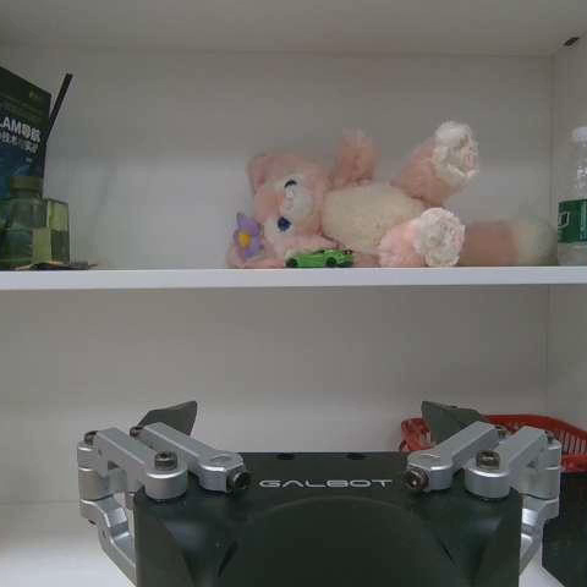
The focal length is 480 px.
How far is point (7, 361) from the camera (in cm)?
70.6
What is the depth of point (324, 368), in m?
0.737
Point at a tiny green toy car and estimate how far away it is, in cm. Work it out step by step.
Location: (328, 257)
Opposite edges: (289, 258), (352, 258)
Apparent size = 352 − 289 = 63 px
Actual size ≈ 7.6 cm
Distance = focal length × actual size / apparent size = 480 × 7.6 / 63 = 57.9 cm
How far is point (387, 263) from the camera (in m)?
0.570
